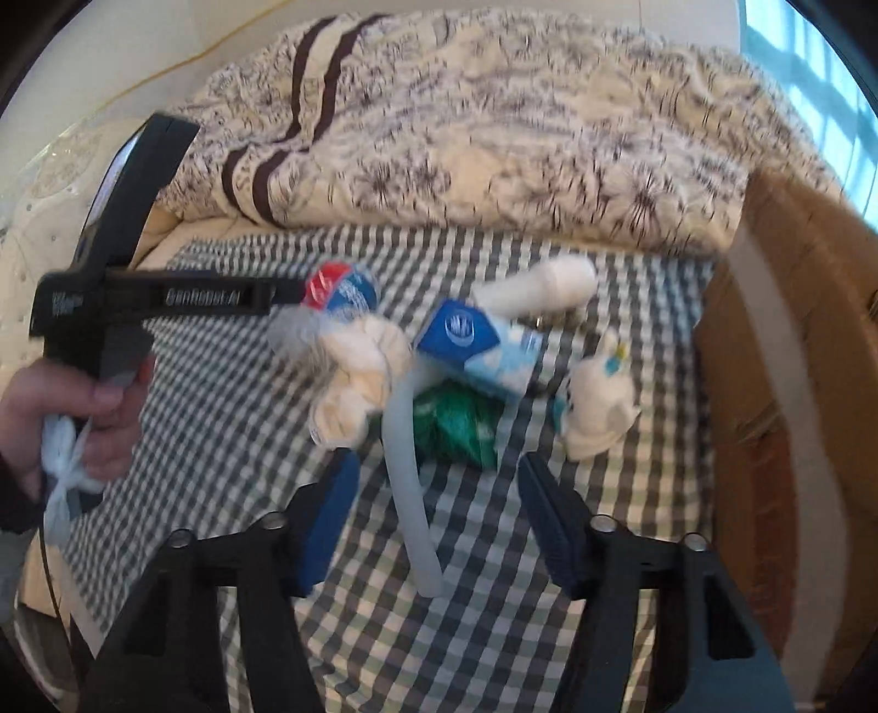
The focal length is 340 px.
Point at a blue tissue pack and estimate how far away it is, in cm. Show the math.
Location: (492, 355)
Endpoints: (424, 328), (533, 371)
Apparent size = sqrt((533 - 424)^2 + (371 - 328)^2) = 117 px
Real size: about 7.2 cm
Distance from the camera = focal length * real size / apparent size = 340 * 7.2 / 117 = 20.9 cm
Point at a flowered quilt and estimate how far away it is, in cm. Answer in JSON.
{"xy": [519, 119], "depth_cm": 30.5}
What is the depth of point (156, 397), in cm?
28.0
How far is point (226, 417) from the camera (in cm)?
24.9
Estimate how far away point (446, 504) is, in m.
0.19
